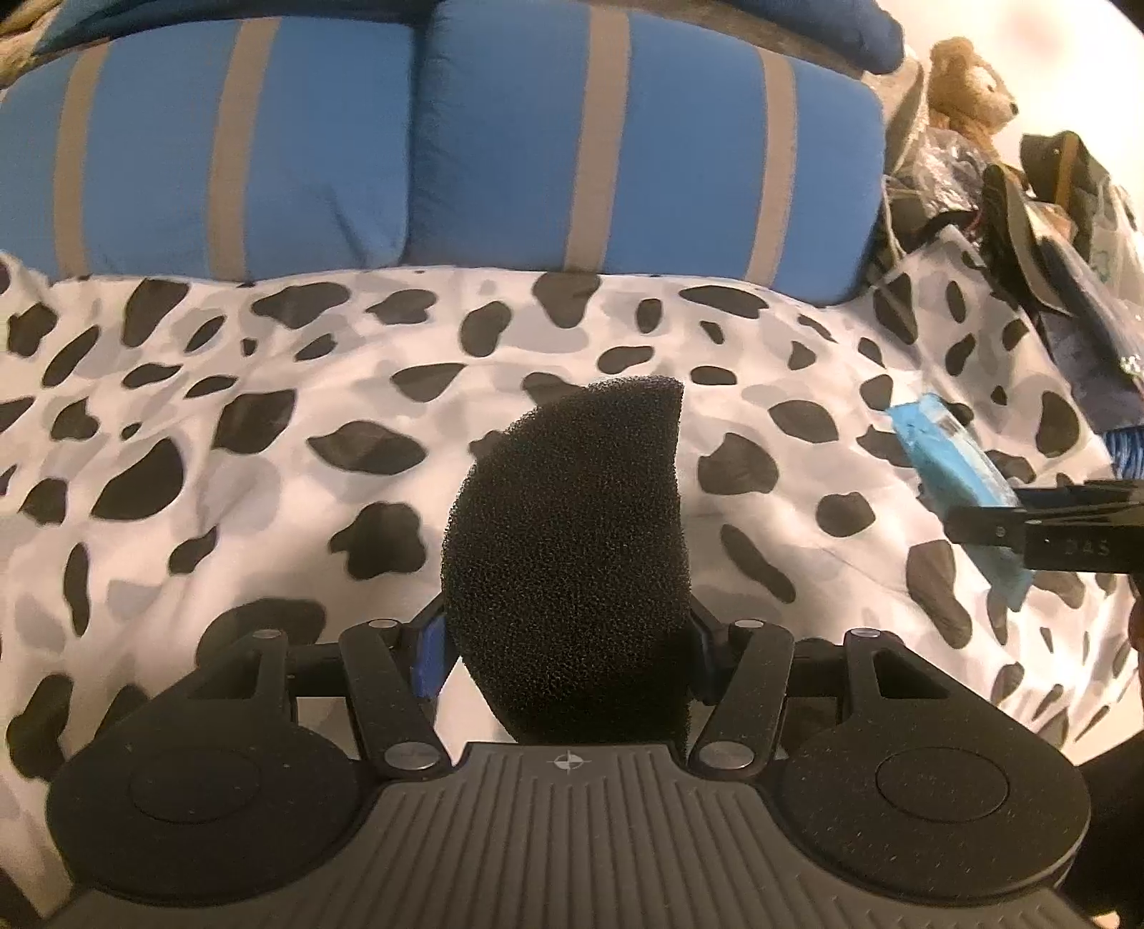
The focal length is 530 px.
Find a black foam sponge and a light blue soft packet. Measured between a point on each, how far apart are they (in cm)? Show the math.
Black foam sponge: pixel (565, 553), depth ~ 10.9 cm
Light blue soft packet: pixel (955, 472), depth ~ 22.3 cm
Gap across the image ~ 20.3 cm
Depth gap = 22.3 - 10.9 = 11.4 cm
Straight-line distance = sqrt(gap across the image**2 + depth gap**2) = sqrt(20.3**2 + 11.4**2) = 23.3 cm
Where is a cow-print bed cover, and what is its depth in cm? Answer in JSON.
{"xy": [220, 462], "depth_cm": 30.9}
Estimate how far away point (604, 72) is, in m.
0.438
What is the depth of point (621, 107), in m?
0.459
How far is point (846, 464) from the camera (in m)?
0.396
